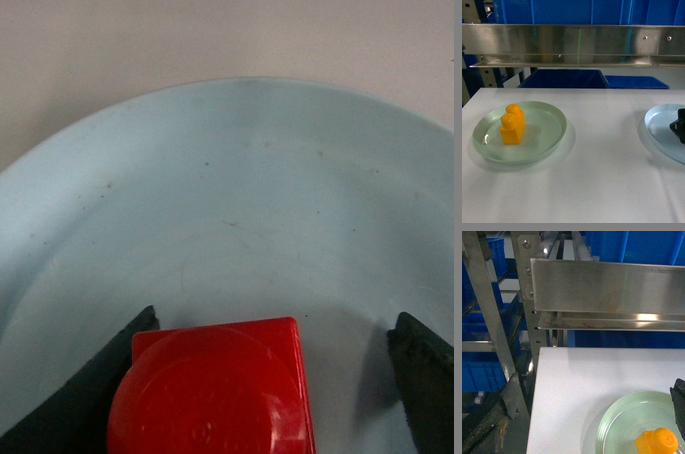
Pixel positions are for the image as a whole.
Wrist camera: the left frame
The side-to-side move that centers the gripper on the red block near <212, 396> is 0.5 in to the left.
